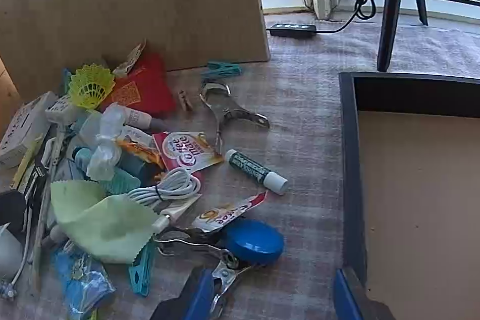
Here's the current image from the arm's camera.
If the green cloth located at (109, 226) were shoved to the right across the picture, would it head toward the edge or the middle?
the middle

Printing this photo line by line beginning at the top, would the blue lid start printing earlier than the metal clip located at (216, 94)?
no

